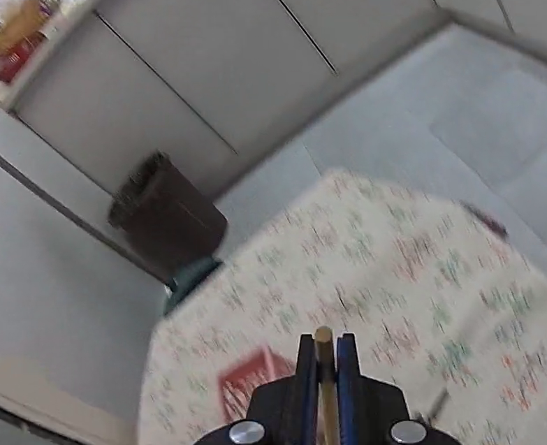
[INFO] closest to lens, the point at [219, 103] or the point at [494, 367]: the point at [494, 367]
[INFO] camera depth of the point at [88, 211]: 122 cm
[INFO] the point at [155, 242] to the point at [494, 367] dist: 103 cm
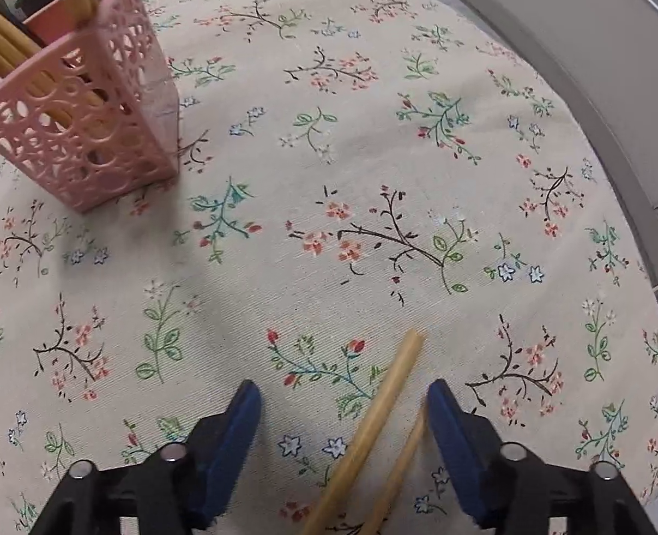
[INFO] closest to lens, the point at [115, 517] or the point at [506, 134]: the point at [115, 517]
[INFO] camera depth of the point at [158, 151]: 14 cm
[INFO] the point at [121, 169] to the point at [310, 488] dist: 17 cm
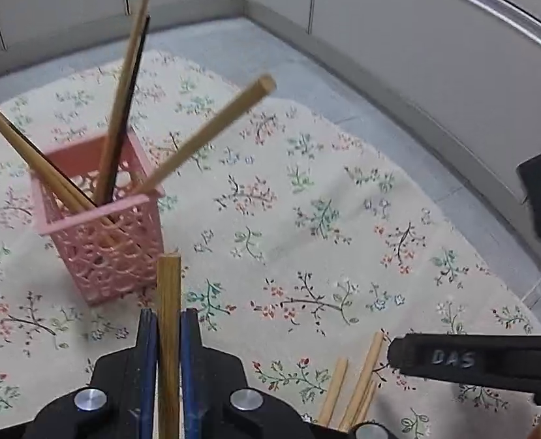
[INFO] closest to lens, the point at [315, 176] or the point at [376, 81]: the point at [315, 176]
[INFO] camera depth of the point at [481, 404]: 26 cm
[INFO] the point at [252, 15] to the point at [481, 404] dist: 137 cm
